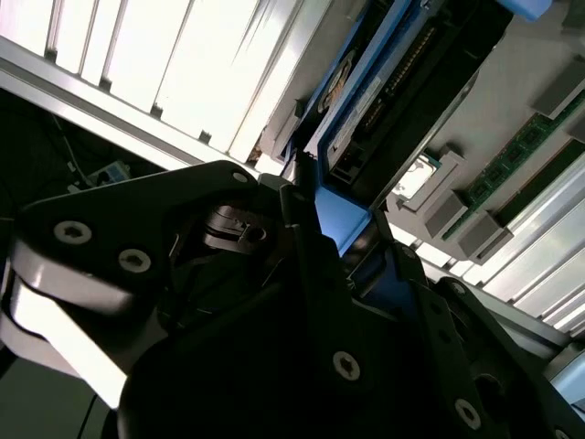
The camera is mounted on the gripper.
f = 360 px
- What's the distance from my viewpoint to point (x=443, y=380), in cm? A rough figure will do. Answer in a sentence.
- The distance between the lens and point (x=443, y=380) is 7 cm.
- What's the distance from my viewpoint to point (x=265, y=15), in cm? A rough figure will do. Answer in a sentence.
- The distance between the lens and point (x=265, y=15) is 23 cm.
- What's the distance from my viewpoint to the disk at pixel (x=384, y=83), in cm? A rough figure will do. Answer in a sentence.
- The distance between the lens and the disk at pixel (x=384, y=83) is 12 cm.
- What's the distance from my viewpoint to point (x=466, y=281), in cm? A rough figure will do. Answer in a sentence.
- The distance between the lens and point (x=466, y=281) is 33 cm.
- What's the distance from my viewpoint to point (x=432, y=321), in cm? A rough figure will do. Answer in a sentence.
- The distance between the lens and point (x=432, y=321) is 9 cm.
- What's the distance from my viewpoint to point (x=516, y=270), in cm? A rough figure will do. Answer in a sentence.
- The distance between the lens and point (x=516, y=270) is 32 cm.
